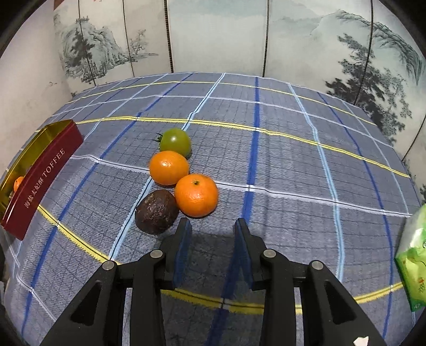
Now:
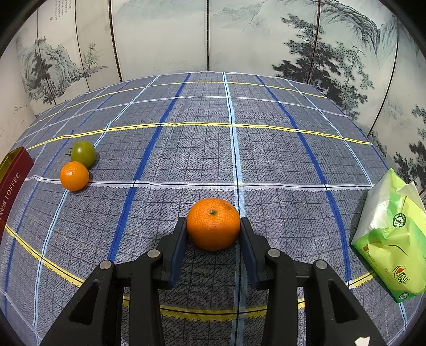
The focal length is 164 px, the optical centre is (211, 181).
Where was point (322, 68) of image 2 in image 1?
[369, 91]
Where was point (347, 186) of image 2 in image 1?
[394, 213]
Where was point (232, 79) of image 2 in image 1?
[299, 92]
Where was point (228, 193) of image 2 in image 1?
[330, 208]
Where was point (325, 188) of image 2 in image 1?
[382, 212]
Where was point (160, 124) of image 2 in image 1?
[254, 128]
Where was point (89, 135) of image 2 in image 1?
[166, 121]
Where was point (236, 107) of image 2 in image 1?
[315, 126]
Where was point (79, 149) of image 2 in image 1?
[173, 138]
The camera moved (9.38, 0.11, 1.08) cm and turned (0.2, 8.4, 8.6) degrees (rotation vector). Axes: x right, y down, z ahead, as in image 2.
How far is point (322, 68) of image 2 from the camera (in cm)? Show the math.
In image 1: (369, 91)
Lens distortion: too large to triangulate
Depth ≈ 48.7 cm
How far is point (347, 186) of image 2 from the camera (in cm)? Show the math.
In image 1: (394, 213)
Lens distortion: too large to triangulate
Depth ≈ 15.0 cm
